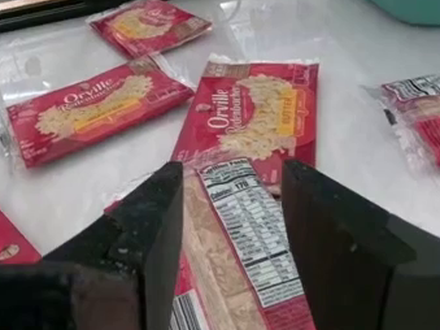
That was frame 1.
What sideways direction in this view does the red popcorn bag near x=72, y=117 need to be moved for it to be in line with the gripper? Right
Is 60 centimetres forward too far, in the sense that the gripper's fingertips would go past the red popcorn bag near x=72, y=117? Yes
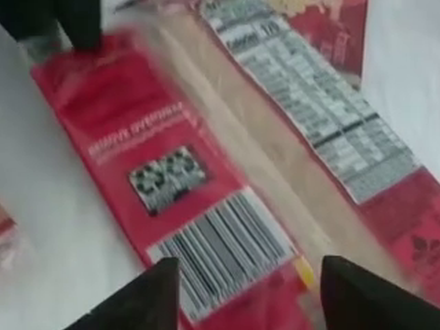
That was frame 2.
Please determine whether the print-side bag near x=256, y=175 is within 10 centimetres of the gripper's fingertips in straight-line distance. Yes
